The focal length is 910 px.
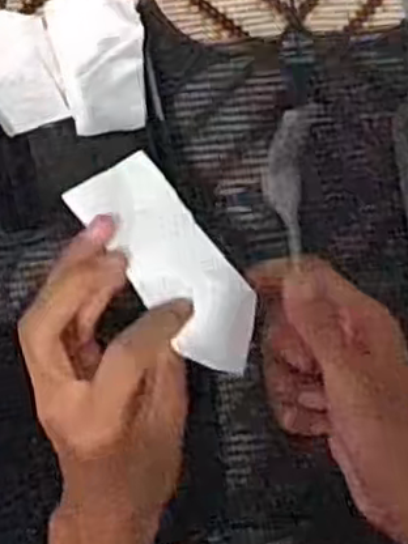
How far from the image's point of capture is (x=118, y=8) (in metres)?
0.54

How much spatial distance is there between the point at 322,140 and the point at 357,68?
0.195ft

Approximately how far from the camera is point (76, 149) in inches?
25.66

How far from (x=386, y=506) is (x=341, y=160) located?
0.880 feet

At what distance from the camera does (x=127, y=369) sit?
38.7 cm

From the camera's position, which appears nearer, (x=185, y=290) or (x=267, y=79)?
(x=185, y=290)

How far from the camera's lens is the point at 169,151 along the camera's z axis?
629 mm

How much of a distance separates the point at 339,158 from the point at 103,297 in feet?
0.88

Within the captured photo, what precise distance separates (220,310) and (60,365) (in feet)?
0.26

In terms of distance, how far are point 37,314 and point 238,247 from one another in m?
0.26

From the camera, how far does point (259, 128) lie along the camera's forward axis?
2.090 ft

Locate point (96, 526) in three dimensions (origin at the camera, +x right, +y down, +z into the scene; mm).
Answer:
(-52, 119, 449)

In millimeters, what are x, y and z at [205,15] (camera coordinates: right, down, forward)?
(2, -187, 647)

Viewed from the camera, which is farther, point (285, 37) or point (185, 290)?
point (285, 37)

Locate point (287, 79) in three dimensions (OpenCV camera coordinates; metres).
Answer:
(0.059, -0.137, 0.641)

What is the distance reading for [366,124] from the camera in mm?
634

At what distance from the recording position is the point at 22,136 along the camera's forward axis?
0.63 m

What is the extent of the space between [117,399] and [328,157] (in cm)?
30.3

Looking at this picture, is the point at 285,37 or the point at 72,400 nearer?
the point at 72,400

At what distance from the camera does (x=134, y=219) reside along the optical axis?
427mm

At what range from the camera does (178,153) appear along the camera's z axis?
62.9 centimetres
